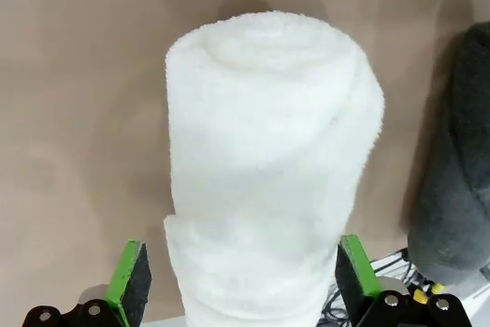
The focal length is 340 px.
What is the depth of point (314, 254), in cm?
12.9
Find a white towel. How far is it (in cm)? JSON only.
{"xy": [266, 166], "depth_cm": 10.6}
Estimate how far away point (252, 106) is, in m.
0.097
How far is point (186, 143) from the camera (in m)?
0.113
